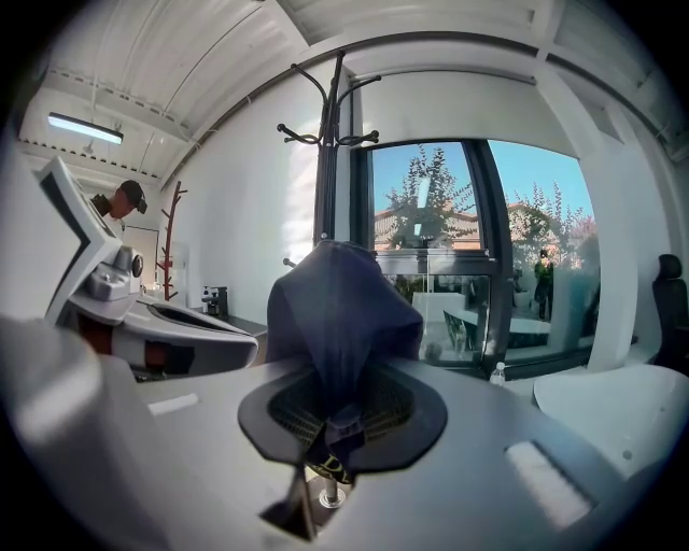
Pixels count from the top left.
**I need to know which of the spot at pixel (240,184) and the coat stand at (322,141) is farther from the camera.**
The spot at pixel (240,184)

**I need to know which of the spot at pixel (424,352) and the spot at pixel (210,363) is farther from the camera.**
The spot at pixel (424,352)

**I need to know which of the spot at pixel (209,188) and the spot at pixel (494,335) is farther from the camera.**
The spot at pixel (209,188)

